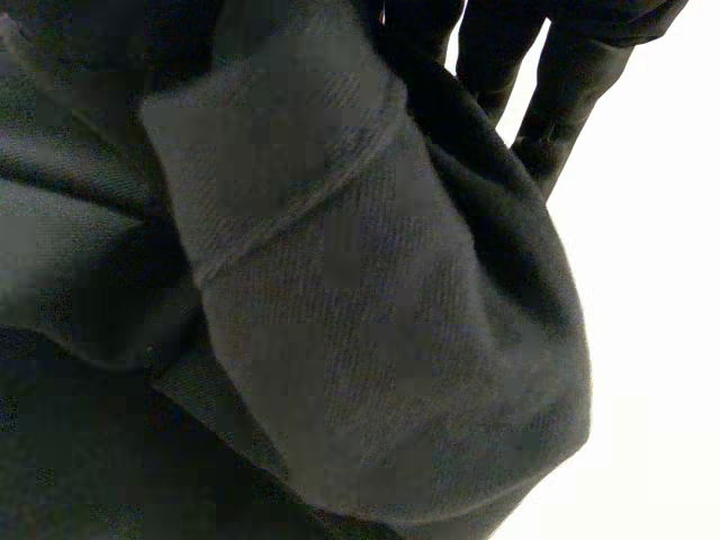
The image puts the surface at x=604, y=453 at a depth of 0.440m.
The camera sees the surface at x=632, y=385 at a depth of 0.463m.
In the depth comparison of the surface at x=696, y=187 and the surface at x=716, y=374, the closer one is the surface at x=716, y=374.
